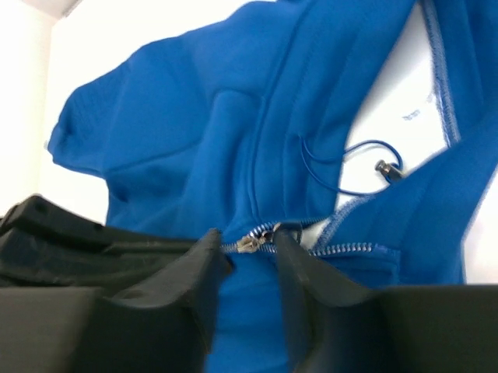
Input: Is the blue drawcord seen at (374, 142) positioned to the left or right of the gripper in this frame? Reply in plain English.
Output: Looks like right.
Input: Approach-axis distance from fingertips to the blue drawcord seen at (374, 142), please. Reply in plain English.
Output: 8.8 centimeters ahead.
